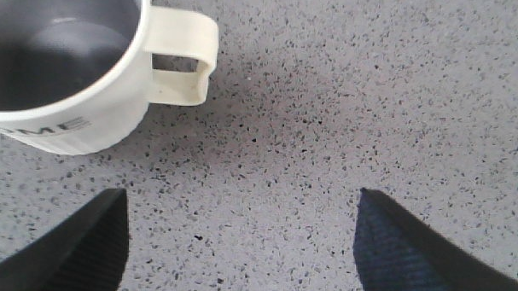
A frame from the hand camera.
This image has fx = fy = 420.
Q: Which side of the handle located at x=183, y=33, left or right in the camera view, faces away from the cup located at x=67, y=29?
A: right
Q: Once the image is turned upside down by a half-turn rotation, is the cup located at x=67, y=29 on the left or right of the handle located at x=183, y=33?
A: right
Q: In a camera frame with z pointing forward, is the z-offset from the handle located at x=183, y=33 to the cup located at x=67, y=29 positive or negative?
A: positive
